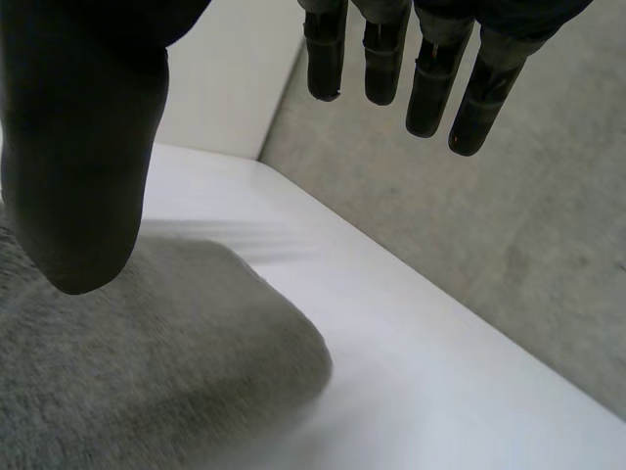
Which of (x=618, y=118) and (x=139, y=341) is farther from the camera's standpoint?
(x=618, y=118)

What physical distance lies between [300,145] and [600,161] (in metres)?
0.546

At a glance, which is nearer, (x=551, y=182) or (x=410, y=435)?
(x=410, y=435)

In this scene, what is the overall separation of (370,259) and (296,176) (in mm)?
315

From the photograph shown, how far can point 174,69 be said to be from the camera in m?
0.682

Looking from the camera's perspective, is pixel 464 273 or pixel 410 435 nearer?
pixel 410 435

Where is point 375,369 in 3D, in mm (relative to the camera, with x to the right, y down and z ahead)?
(62, 131, 365)

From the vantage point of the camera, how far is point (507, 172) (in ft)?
1.916

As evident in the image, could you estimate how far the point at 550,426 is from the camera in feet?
1.325

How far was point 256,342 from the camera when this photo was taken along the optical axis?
327 mm

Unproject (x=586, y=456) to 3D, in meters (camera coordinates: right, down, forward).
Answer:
(0.277, 0.225, 0.382)

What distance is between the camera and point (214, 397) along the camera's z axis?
262mm

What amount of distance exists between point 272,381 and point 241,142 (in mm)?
666

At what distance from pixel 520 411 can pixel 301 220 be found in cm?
41.3

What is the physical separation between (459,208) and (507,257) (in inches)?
4.19

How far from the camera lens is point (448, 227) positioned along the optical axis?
0.644 meters

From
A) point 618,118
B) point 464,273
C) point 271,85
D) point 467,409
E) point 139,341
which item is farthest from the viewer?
point 271,85

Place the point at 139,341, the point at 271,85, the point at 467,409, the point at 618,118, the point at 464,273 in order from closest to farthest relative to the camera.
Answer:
1. the point at 139,341
2. the point at 467,409
3. the point at 618,118
4. the point at 464,273
5. the point at 271,85

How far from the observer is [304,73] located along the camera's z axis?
2.781 ft

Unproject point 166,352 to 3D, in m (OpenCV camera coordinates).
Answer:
(-0.104, 0.088, 0.279)

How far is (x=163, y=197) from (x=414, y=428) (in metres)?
0.408

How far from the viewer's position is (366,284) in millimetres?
538

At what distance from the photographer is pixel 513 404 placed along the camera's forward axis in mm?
411
